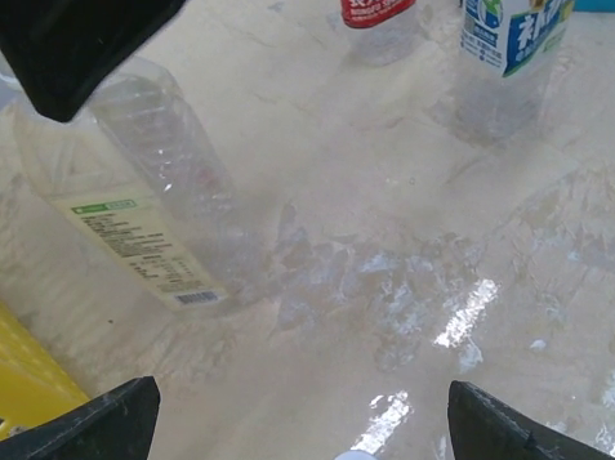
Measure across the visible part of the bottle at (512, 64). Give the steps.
Actual size ≈ 6.8 cm
Edges: (458, 59), (551, 68)
Size in the image = √((551 - 458)² + (68 - 59)²) = 93 px
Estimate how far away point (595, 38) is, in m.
0.455
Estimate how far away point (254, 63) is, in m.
0.513
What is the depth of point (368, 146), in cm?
44.4
